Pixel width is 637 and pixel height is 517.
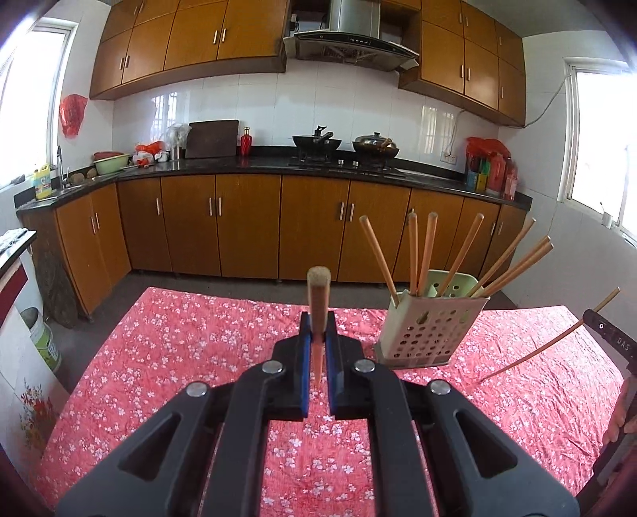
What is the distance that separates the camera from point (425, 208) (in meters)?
1.432

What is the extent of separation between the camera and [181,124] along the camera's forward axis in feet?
4.918

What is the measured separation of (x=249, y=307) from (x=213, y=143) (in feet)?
5.460

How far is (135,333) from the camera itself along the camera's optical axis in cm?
32.7

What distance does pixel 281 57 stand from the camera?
47.66 inches

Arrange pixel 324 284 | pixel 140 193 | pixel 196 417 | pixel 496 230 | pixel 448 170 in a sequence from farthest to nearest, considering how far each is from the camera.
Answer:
pixel 448 170
pixel 496 230
pixel 140 193
pixel 324 284
pixel 196 417

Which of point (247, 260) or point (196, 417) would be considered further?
point (247, 260)

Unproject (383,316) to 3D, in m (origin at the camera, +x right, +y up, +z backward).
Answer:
(0.128, -0.110, -0.454)

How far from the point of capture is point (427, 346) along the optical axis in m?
0.323

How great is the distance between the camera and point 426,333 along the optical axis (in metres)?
0.306

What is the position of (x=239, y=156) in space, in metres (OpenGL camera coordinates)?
(-0.597, 0.785, -1.676)

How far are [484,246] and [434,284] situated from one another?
5.532 ft

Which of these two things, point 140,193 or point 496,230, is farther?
point 496,230

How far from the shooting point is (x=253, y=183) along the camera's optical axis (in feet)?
4.267

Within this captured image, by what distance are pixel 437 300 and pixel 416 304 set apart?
0.029 meters

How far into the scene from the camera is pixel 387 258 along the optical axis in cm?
158.9

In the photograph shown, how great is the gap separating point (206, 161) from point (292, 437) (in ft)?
5.530
